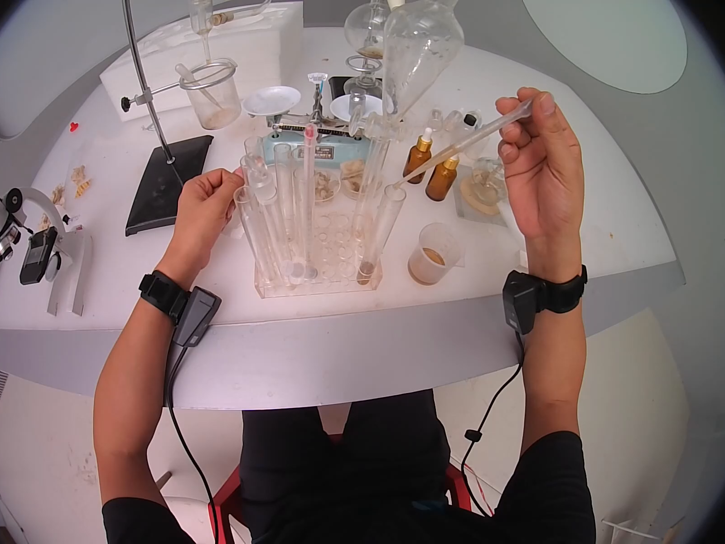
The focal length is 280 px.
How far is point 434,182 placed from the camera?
0.382 m

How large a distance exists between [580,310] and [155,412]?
507 millimetres

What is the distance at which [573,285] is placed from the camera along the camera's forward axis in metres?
0.222

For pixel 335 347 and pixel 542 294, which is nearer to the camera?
pixel 542 294

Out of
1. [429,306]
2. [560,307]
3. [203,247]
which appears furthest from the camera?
[429,306]

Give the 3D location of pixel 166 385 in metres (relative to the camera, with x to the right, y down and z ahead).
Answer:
(-0.233, 0.135, 0.253)

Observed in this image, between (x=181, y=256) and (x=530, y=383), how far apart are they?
1.514ft

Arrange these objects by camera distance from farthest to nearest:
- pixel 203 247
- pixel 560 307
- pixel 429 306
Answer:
pixel 429 306 > pixel 203 247 > pixel 560 307

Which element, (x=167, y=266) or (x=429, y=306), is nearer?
(x=167, y=266)

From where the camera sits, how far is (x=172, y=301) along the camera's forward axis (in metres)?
0.257

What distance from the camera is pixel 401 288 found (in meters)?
0.344

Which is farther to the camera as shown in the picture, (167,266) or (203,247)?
(203,247)

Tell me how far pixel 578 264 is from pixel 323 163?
35.8 cm

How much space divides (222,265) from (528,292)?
345 mm

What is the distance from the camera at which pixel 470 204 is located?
417 millimetres

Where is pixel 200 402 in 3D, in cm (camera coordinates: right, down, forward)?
(-18.7, 15.2, 25.9)

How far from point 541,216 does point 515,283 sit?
68mm

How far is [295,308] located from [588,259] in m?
0.531

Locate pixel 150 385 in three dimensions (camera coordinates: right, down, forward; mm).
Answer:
(-234, 125, 223)

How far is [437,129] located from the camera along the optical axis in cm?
48.6

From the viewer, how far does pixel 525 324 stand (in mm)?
254

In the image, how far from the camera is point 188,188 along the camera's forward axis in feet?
0.914

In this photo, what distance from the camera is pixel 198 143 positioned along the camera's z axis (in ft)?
1.299
